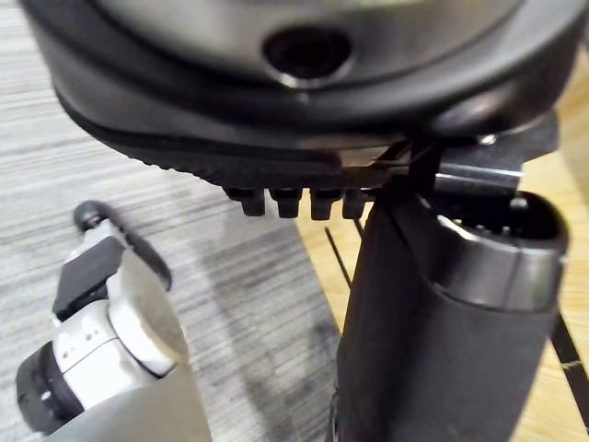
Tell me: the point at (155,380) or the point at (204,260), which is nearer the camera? the point at (155,380)
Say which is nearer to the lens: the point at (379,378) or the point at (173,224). the point at (379,378)
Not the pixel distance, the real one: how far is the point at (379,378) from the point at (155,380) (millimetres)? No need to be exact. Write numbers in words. one hundred ninety-three millimetres
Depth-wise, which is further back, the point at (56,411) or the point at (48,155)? the point at (48,155)
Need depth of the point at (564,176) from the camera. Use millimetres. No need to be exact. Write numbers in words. one hundred seventy-nine millimetres
